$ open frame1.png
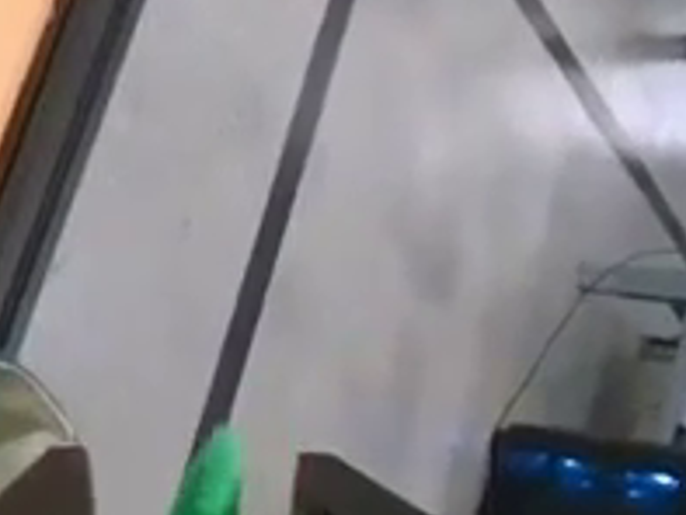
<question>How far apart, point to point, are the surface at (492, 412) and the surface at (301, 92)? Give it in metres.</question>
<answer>Approximately 1.06 m.</answer>
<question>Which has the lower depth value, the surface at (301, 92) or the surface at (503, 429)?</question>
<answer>The surface at (301, 92).</answer>
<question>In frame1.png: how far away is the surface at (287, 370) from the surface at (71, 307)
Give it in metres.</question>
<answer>Approximately 0.55 m.</answer>
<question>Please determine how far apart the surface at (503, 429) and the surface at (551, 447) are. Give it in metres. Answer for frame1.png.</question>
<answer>Approximately 0.13 m.</answer>
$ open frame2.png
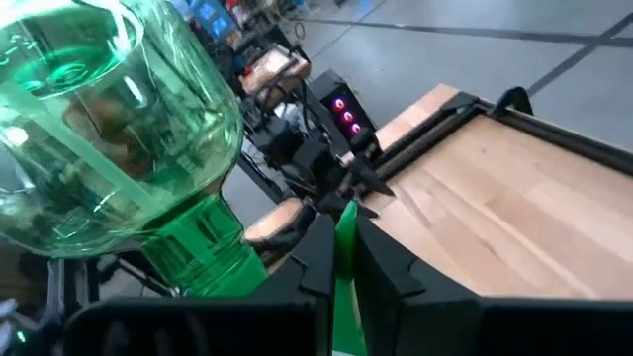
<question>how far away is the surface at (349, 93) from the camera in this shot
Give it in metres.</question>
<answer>Approximately 2.33 m.</answer>
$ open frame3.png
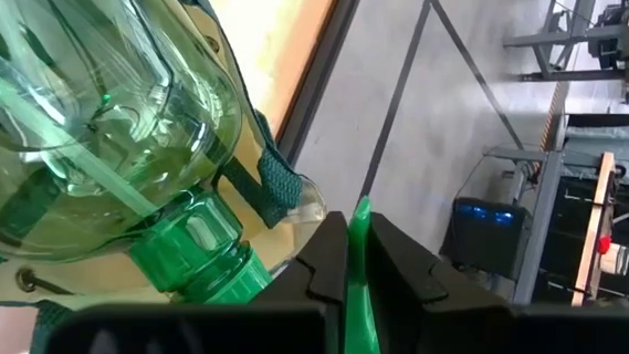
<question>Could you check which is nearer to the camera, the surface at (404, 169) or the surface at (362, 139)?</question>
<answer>The surface at (362, 139).</answer>
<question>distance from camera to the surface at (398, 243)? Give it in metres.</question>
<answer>Approximately 0.08 m.</answer>
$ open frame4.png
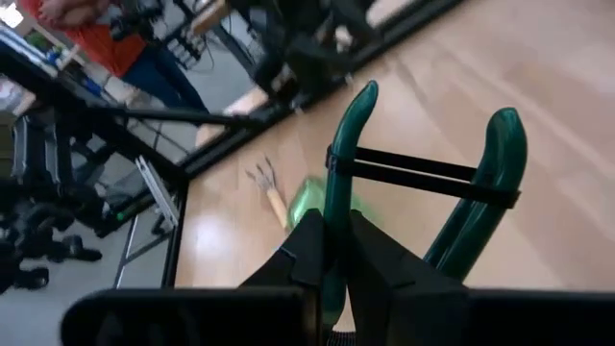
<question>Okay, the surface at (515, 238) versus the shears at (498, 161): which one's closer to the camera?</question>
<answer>The shears at (498, 161).</answer>
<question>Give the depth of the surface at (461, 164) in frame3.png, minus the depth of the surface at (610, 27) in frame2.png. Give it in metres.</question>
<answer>0.77 m.</answer>
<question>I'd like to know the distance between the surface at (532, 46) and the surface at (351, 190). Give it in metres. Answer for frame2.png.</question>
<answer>Approximately 2.32 m.</answer>
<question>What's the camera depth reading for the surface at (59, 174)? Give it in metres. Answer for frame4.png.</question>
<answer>Approximately 0.68 m.</answer>
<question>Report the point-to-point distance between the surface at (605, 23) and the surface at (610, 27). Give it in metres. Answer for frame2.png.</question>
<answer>Approximately 0.07 m.</answer>
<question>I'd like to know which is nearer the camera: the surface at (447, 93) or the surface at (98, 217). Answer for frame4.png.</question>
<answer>The surface at (447, 93).</answer>
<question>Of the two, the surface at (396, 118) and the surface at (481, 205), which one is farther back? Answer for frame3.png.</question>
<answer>The surface at (481, 205).</answer>
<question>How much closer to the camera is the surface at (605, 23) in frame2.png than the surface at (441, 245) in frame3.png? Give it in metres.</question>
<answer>0.68 m.</answer>
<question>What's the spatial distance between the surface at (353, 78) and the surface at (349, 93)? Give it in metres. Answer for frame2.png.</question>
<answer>Approximately 1.37 m.</answer>
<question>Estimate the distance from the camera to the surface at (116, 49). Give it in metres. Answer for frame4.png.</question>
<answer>Approximately 1.69 m.</answer>
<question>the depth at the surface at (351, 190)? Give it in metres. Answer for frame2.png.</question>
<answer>Approximately 0.49 m.</answer>
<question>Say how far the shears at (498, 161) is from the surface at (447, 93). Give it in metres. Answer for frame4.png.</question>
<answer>Approximately 0.37 m.</answer>
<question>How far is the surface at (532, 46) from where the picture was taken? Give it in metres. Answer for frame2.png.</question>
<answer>Approximately 2.12 m.</answer>
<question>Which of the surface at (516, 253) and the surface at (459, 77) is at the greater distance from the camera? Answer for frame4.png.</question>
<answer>The surface at (459, 77).</answer>
